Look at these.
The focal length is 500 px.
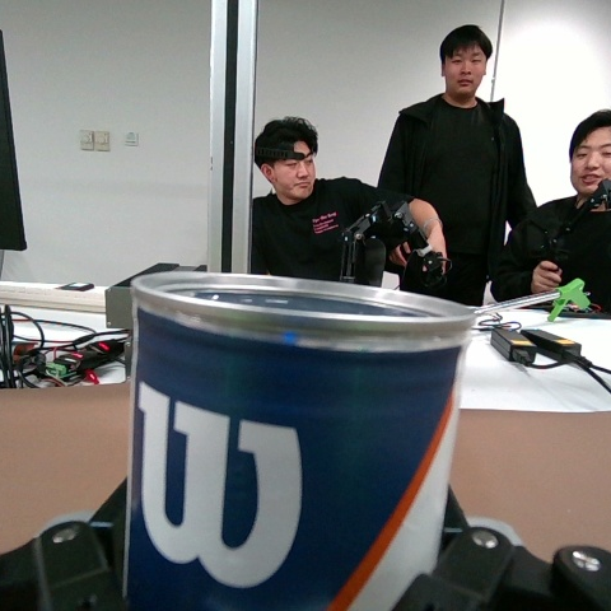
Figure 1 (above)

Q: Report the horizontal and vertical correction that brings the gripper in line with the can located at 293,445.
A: right: 6 mm, up: 47 mm
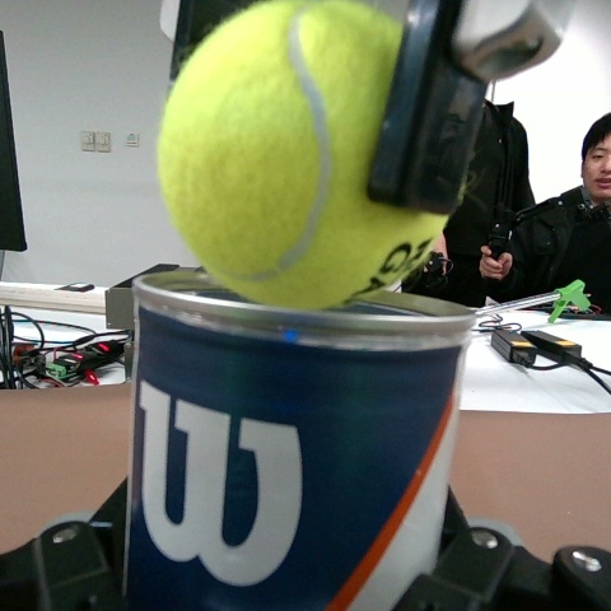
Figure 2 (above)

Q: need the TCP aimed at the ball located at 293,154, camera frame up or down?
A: up
